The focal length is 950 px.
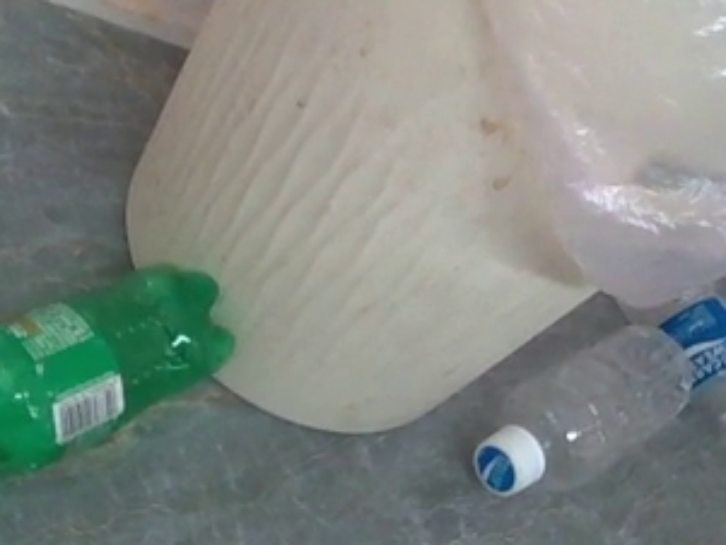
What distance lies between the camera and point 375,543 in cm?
46.8

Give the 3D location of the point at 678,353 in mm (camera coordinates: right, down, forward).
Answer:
(190, 48, 580)

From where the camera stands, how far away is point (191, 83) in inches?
16.96

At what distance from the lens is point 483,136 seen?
0.323 m

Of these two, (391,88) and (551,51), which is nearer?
(551,51)

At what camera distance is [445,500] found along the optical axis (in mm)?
506

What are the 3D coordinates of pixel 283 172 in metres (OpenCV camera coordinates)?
(-0.032, -0.040, 0.379)

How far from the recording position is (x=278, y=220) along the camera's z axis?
0.393 metres

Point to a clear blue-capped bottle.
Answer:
[618,401]

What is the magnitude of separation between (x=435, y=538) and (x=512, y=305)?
149 mm

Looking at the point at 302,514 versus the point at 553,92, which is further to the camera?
the point at 302,514

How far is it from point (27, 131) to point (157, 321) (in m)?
0.164

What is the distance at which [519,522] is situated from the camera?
52.3cm

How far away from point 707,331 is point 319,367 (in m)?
0.309

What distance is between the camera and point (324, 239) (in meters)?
0.385

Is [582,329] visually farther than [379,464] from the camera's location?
Yes

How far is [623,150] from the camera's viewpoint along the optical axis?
0.977 ft

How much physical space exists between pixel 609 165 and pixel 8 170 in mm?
314
